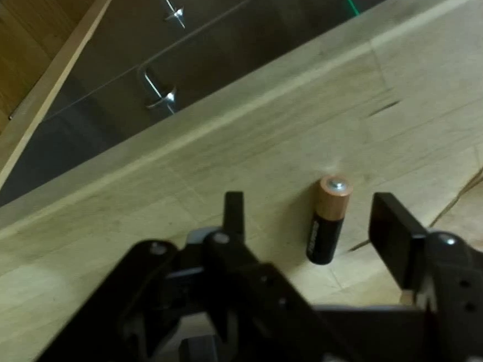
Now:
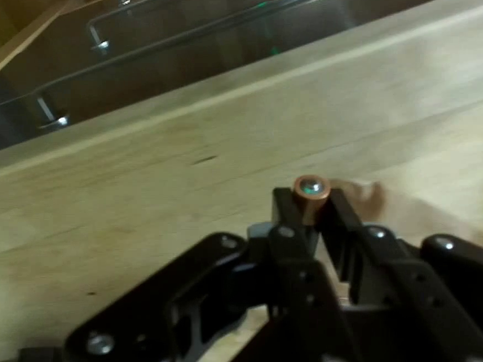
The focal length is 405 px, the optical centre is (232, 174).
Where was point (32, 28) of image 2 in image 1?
[93, 14]
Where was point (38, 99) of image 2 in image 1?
[145, 75]
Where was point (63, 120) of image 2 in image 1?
[171, 96]
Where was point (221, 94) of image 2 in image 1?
[411, 19]
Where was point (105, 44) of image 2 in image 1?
[180, 12]
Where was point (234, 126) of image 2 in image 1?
[426, 59]
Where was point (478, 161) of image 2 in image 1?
out of view
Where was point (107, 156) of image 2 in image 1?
[269, 121]
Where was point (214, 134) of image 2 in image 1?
[399, 74]
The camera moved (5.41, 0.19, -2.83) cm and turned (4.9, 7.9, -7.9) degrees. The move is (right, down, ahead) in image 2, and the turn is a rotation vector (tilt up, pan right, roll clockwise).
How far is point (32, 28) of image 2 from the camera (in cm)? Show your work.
In image 1: (93, 14)
Lens distortion: small
Corrected for the turn = (93, 14) rotated by (-4.9, -7.9, 7.9) degrees = (55, 24)
Parallax in x = 55 − 32 = 23 px
Pixels from centre = 55 − 232 = -177 px
Depth = (focal length × move right − pixels from centre × move ahead) ÷ parallax = (405 × 5.41 − (-177) × (-2.83)) ÷ 23 = (2191.05 − 500.91) ÷ 23 = 1690.14 ÷ 23 = 73.5 cm
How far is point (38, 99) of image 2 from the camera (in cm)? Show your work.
In image 1: (145, 75)
Lens distortion: small
Corrected for the turn = (145, 75) rotated by (-4.9, -7.9, 7.9) degrees = (99, 93)
Parallax in x = 99 − 38 = 61 px
Pixels from centre = 99 − 232 = -133 px
Depth = (focal length × move right − pixels from centre × move ahead) ÷ parallax = (405 × 5.41 − (-133) × (-2.83)) ÷ 61 = (2191.05 − 376.39) ÷ 61 = 1814.66 ÷ 61 = 29.7 cm
